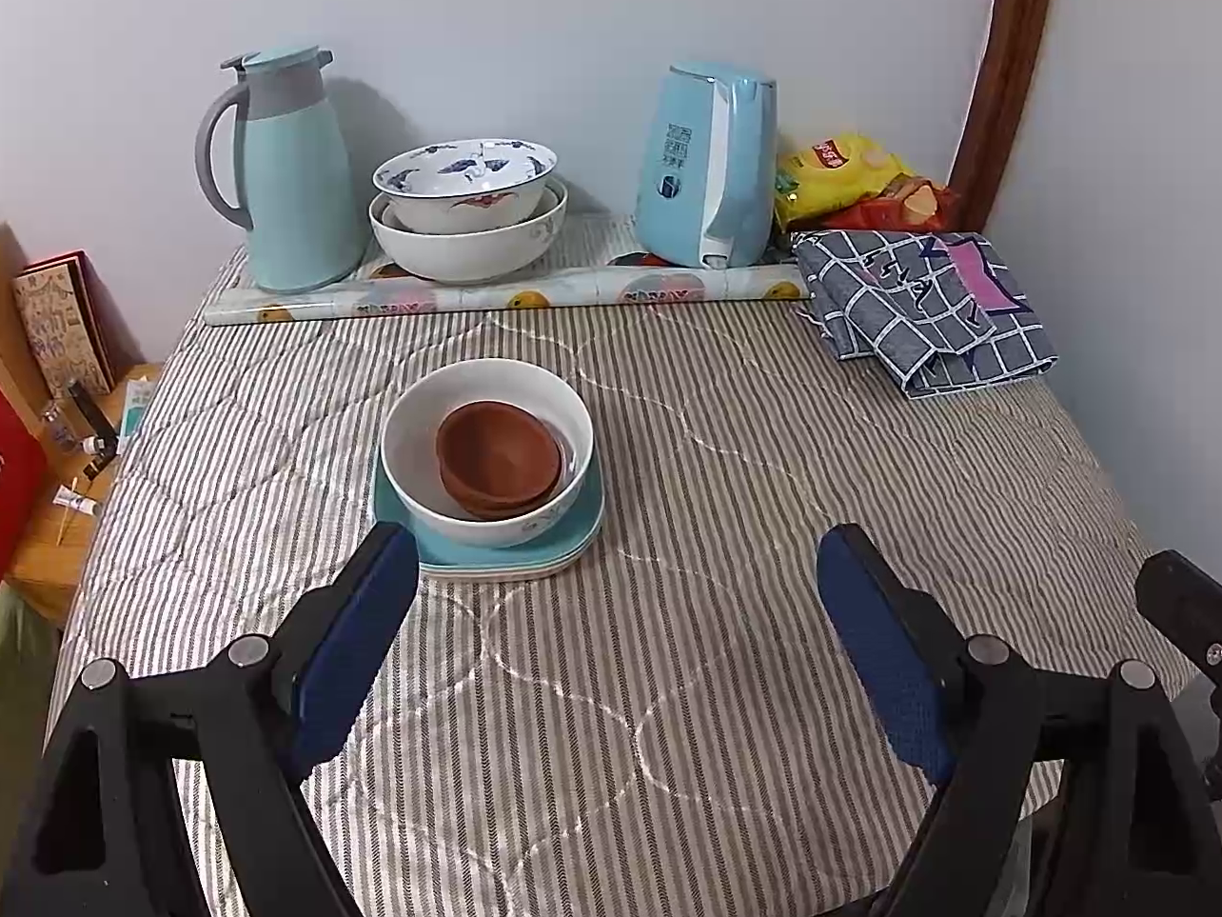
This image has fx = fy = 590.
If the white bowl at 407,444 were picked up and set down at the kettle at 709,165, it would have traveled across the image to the right.
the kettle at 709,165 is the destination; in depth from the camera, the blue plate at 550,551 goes farther
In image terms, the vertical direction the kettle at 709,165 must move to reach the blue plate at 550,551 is down.
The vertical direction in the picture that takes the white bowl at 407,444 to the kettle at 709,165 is up.
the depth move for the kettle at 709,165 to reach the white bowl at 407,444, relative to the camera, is closer
